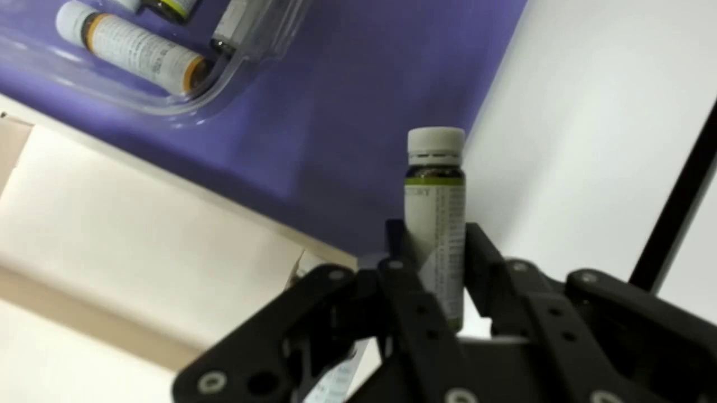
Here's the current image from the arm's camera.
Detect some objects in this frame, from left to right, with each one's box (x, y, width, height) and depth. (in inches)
clear plastic tray: [0, 0, 310, 118], 8.9 in
white cardboard box: [0, 126, 353, 245], 8.9 in

